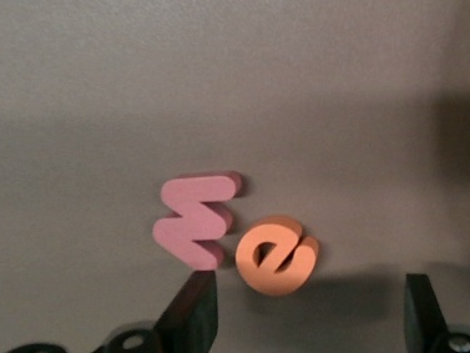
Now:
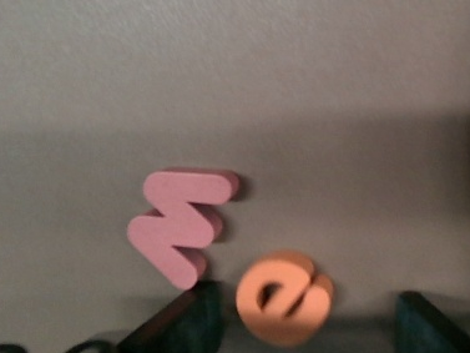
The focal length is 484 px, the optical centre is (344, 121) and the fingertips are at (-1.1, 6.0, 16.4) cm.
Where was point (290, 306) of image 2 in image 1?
[281, 261]
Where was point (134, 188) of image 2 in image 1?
[150, 186]
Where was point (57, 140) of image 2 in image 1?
[76, 123]
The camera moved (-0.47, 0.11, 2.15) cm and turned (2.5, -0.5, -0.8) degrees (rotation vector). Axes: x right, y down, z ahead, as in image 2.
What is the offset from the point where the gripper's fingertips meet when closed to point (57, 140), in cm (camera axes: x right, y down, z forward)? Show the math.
Match in image 1: (76, 123)
Lens distortion: small
Without the rotation = (76, 123) rotated by (-2.5, 0.5, 0.8) degrees = (81, 140)
Shift in x = 81 − 57 = 24 px
Pixels from centre = 81 − 344 = -263 px
Depth = (focal length × move right − pixels from centre × move ahead) / shift = (484 × (-0.47) − (-263) × 2.15) / 24 = (-227.48 − (-565.45)) / 24 = 337.97 / 24 = 14.1 cm
Right of the camera = (x − centre x) × depth / focal length = (57 − 344) × 14.1 / 484 = -8.4 cm
Down from the camera = (y − centre y) × depth / focal length = (140 − 121) × 14.1 / 484 = 0.6 cm
Offset = (right, down, depth) − fingertips = (-8.4, 0.6, 14.1) − (-1.1, 6.0, 16.4) = (-7.3, -5.4, -2.3) cm
Between the fingers? no
